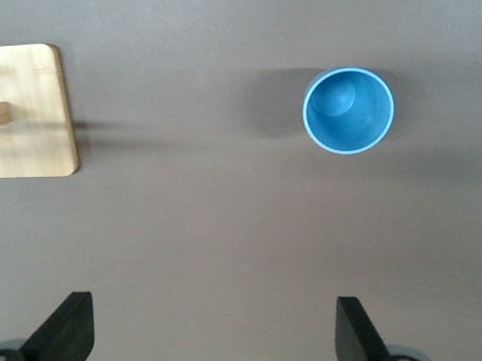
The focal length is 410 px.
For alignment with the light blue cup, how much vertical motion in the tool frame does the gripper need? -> 0.094 meters up
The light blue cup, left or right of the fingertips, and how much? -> 0.130 meters to the right
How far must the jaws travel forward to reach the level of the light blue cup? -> ~0.312 meters
